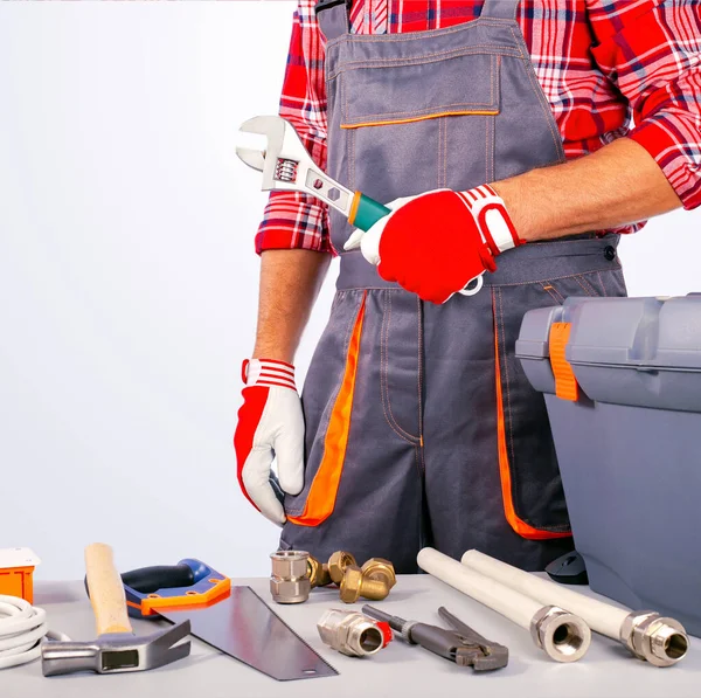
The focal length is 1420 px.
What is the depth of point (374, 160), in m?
1.817
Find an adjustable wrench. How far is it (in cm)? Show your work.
Pixel: (309, 177)
Opposite edges: (241, 128), (477, 291)
Size in the image = √((477 - 241)² + (291 - 128)²) = 287 px
Real size ≈ 35.7 cm
Distance = focal length · real size / size in the image = 1420 · 35.7 / 287 = 176.6 cm
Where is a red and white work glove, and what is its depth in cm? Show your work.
Pixel: (439, 241)
Opposite edges: (344, 248), (512, 222)
Size in the image = √((512 - 344)² + (248 - 222)²) = 170 px
Real size ≈ 19.2 cm
Distance = focal length · real size / size in the image = 1420 · 19.2 / 170 = 160.4 cm
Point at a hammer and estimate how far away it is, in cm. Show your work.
Pixel: (112, 630)
Opposite edges: (85, 548), (148, 668)
Size in the image = √((148 - 85)² + (668 - 548)²) = 136 px
Real size ≈ 11.5 cm
Distance = focal length · real size / size in the image = 1420 · 11.5 / 136 = 120.1 cm
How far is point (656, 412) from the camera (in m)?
1.299
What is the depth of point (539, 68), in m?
1.756
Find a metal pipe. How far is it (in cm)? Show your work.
Pixel: (595, 613)
Opposite edges: (464, 557), (686, 652)
Size in the image = √((686 - 464)² + (652 - 557)²) = 241 px
Real size ≈ 21.2 cm
Distance = focal length · real size / size in the image = 1420 · 21.2 / 241 = 124.9 cm
